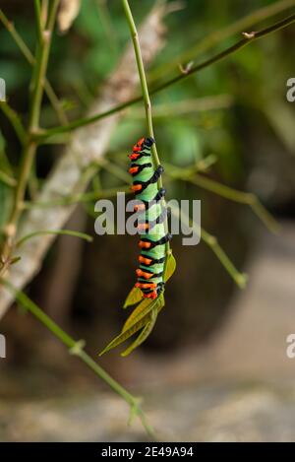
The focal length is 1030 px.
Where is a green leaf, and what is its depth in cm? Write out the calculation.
Location: (137, 321)
Edge pixels: (99, 355), (163, 296)
Size in pixels = √((163 - 99)² + (355 - 296)²) = 87 px
Actual size ≈ 2.7 cm
Distance from the camera = focal length · actual size / size in pixels = 1030 · 2.7 / 87 = 32.0 cm
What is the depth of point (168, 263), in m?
0.310
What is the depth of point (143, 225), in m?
0.304
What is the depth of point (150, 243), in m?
0.304
